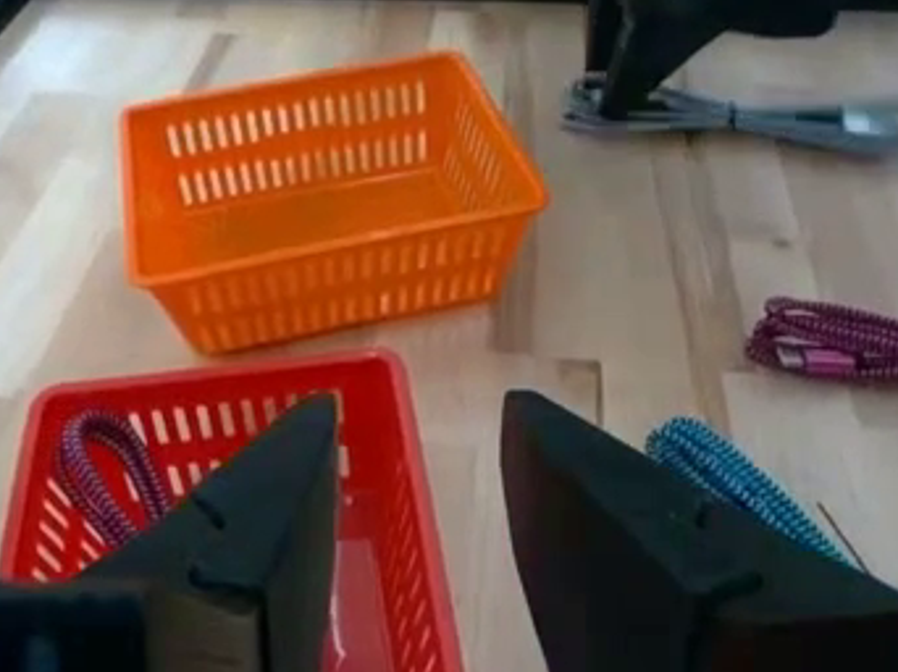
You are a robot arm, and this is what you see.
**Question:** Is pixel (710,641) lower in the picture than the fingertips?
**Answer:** Yes.

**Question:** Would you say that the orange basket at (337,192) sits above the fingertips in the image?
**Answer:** Yes.

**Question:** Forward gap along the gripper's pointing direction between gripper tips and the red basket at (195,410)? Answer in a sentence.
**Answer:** The along-axis distance from the fingertips to the red basket at (195,410) works out to 13.7cm.

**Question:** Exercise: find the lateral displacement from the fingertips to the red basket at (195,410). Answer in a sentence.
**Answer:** The horizontal offset in the image from the tool tip to the red basket at (195,410) is 5.6cm to the left.

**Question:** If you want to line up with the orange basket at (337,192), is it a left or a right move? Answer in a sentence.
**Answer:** To reach the orange basket at (337,192), the hand has to go left.

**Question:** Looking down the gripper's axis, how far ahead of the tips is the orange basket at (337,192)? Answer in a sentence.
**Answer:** Along where the gripper points, the separation between its tips and the orange basket at (337,192) is 29.2cm.

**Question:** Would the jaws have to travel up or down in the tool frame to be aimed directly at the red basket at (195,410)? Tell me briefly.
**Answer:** The gripper should go down.

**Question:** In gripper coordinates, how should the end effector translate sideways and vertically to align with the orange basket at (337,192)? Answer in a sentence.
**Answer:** It's 1.3cm to the left and 4.5cm down in the gripper's frame.

